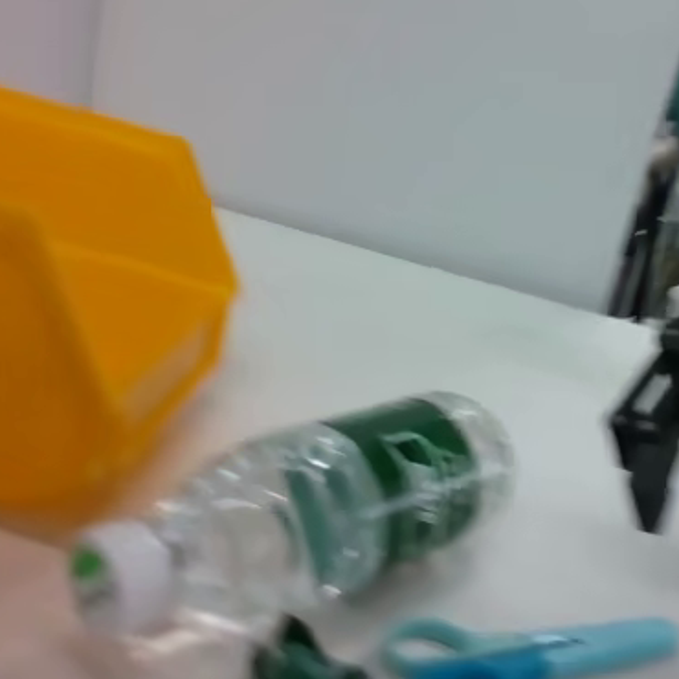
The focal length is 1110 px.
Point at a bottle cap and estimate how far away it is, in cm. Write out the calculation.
Position in the image: (123, 575)
Edge pixels: (114, 524), (133, 634)
Size in the image = sqrt((133 - 114)**2 + (634 - 524)**2) = 112 px
Actual size ~ 3.3 cm
Distance from the camera = focal length * actual size / size in the image = 1110 * 3.3 / 112 = 32.7 cm
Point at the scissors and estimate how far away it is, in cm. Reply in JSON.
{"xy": [498, 667], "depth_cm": 37.5}
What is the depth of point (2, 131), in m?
0.50
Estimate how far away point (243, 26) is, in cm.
78.7
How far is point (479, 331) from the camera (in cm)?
69.7
